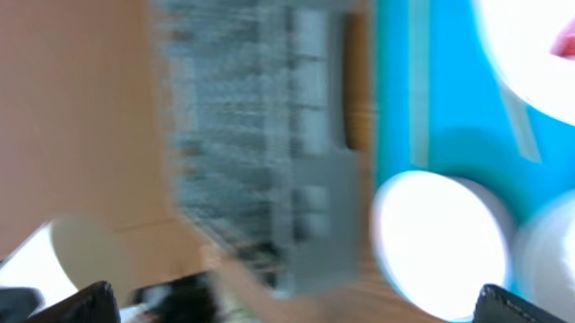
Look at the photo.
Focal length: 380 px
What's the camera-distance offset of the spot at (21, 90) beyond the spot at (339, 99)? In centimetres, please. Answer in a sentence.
That's about 32.0 centimetres.

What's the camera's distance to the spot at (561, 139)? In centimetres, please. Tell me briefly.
Around 25.2 centimetres.

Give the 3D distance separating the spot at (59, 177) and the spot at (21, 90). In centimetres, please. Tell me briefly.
18.4 centimetres

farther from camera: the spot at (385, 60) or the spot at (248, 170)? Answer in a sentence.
The farther one is the spot at (248, 170).

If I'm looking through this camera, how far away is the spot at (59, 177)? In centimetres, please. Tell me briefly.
Roughly 78.4 centimetres from the viewpoint.

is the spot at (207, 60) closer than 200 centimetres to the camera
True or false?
true

